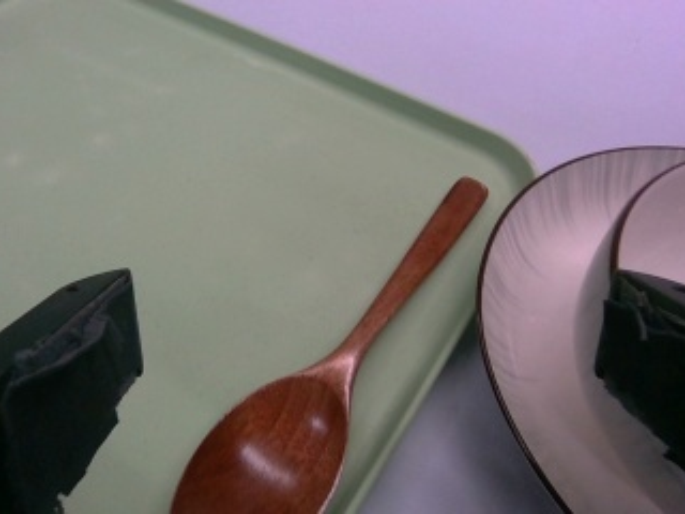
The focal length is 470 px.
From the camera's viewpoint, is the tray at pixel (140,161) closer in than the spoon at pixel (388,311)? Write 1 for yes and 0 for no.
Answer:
0
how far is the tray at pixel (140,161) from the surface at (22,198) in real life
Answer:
~5.7cm
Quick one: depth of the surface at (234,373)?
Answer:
~17.0cm
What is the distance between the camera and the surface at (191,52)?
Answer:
~28.2cm
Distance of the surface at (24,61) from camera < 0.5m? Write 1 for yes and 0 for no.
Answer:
1
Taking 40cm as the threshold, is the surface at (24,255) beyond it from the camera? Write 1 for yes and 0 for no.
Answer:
0
